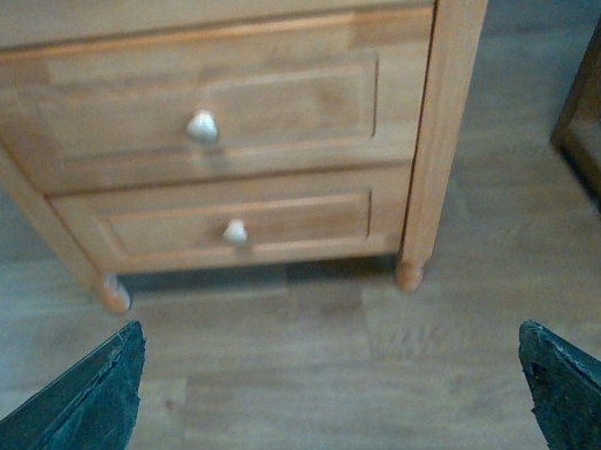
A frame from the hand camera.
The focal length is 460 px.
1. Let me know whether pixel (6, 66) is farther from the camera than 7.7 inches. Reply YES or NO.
YES
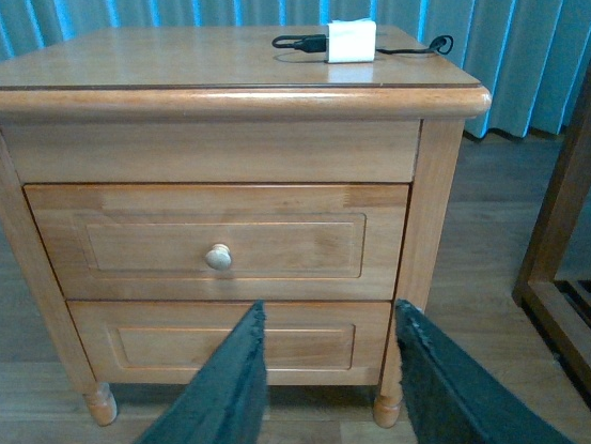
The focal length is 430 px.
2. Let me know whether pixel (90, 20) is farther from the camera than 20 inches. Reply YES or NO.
YES
